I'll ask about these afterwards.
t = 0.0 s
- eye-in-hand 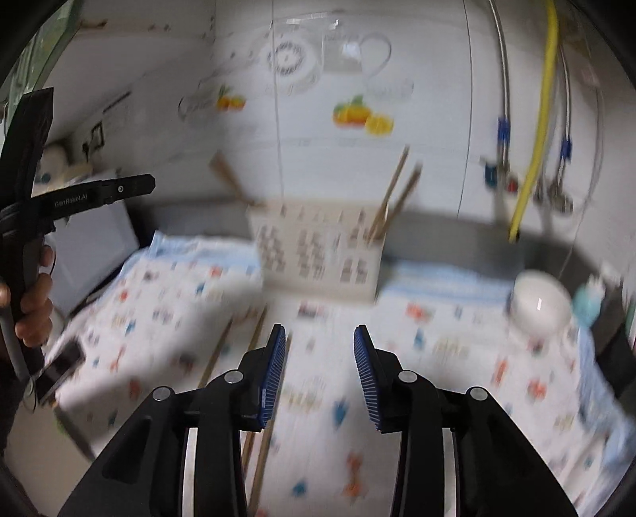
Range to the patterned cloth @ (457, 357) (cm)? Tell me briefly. About 28 centimetres from the camera.
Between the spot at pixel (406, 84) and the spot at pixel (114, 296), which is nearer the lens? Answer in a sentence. The spot at pixel (406, 84) is closer to the camera.
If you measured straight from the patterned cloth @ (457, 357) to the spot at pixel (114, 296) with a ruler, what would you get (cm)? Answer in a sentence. They're about 66 centimetres apart.
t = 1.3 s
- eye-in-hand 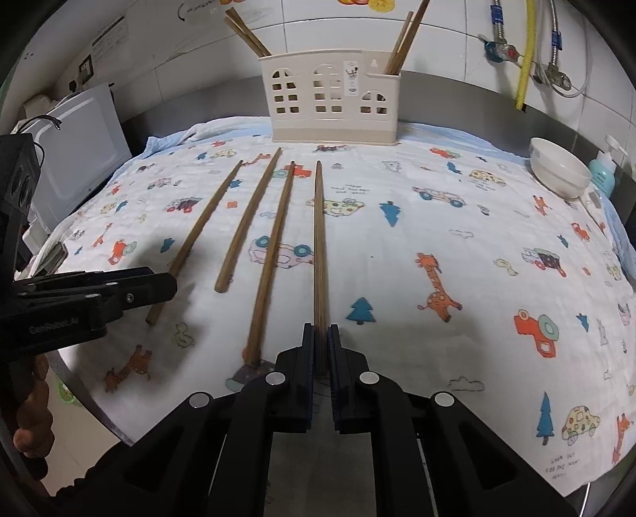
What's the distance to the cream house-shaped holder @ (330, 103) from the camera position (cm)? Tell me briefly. Maybe 28 centimetres.
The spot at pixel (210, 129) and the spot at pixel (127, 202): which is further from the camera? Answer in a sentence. The spot at pixel (210, 129) is deeper.
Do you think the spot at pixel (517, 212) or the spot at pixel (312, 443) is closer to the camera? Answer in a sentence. I'd say the spot at pixel (312, 443).
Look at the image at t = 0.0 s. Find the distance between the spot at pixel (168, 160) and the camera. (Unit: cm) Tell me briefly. Roughly 46 centimetres from the viewpoint.
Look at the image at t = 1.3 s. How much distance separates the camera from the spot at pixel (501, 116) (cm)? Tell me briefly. 30 centimetres, roughly.
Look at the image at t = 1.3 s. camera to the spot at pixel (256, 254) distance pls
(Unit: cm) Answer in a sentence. Its depth is about 18 centimetres.
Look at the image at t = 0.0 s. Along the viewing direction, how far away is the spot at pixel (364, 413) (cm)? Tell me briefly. Around 23 centimetres.
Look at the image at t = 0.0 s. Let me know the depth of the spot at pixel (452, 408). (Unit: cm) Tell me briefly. Roughly 6 centimetres.
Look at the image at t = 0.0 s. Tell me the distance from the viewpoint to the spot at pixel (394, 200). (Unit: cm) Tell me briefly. Looks like 41 centimetres.
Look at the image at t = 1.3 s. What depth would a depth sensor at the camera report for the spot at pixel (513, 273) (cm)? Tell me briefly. Roughly 15 centimetres from the viewpoint.
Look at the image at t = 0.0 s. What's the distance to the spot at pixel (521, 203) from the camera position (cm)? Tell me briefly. Roughly 32 centimetres.
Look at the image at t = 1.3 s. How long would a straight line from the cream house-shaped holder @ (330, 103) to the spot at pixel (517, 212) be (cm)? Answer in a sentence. That's roughly 27 centimetres.
